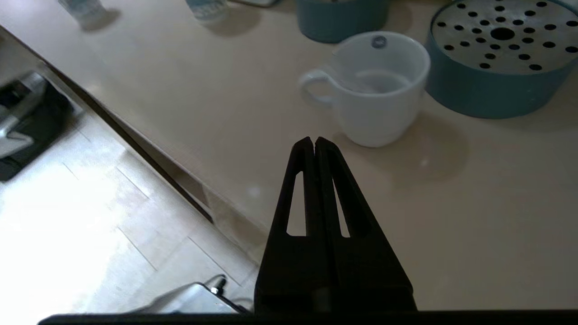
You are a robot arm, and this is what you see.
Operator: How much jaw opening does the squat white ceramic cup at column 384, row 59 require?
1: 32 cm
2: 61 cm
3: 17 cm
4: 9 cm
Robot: 4: 9 cm
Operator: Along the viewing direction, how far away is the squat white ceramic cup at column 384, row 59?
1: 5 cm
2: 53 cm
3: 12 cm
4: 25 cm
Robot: 4: 25 cm
